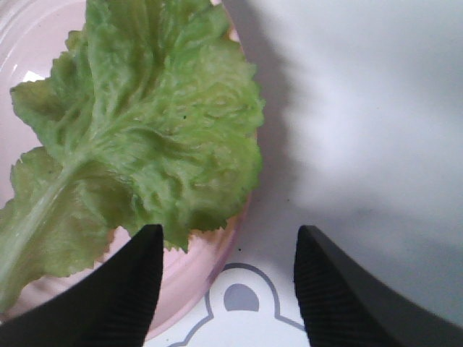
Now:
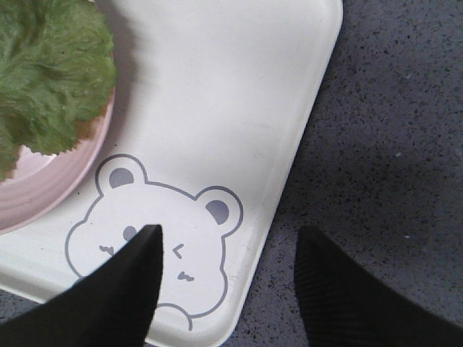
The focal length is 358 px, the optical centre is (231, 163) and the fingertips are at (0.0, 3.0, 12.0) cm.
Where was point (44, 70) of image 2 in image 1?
[157, 143]
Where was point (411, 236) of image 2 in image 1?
out of view
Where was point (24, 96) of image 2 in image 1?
[127, 174]
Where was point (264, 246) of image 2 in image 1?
out of view
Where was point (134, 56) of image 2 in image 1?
[287, 118]
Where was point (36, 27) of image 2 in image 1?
[153, 71]
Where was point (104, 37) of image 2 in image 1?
[249, 103]
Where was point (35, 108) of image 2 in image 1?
[139, 193]
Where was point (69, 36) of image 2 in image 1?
[197, 94]
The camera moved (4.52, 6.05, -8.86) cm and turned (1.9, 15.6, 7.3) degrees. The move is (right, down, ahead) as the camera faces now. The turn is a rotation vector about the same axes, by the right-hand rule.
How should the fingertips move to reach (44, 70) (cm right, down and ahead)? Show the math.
In image 1: (157, 143)
Lens distortion: small
Without the rotation = (157, 143) rotated by (-1.9, -15.6, -7.3) degrees = (45, 171)
Shift in y = 171 − 70 = 101 px
Pixels from centre = 171 − 163 = 8 px
Depth = (focal length × move down − pixels from centre × move ahead) ÷ shift = (358 × 6.05 − 8 × (-8.86)) ÷ 101 = (2165.9 − (-70.88)) ÷ 101 = 2236.78 ÷ 101 = 22.1 cm
Right of the camera = (x − centre x) × depth ÷ focal length = (44 − 231) × 22.1 ÷ 358 = -11.5 cm
Down from the camera = (y − centre y) × depth ÷ focal length = (70 − 163) × 22.1 ÷ 358 = -5.7 cm
Offset = (right, down, depth) − fingertips = (-11.5, -5.7, 22.1) − (0.0, 3.0, 12.0) = (-11.5, -8.7, 10.1) cm
Between the fingers? no
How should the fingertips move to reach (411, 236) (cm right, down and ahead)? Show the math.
In image 1: out of view, so can't triangulate
Depth by eye ≈ 23.9 cm
Right of the camera = (x − centre x) × depth ÷ focal length = (411 − 231) × 23.9 ÷ 358 = 12.0 cm
Down from the camera = (y − centre y) × depth ÷ focal length = (236 − 163) × 23.9 ÷ 358 = 4.9 cm
Offset = (right, down, depth) − fingertips = (12.0, 4.9, 23.9) − (0.0, 3.0, 12.0) = (12.0, 1.9, 11.9) cm
Between the fingers? no
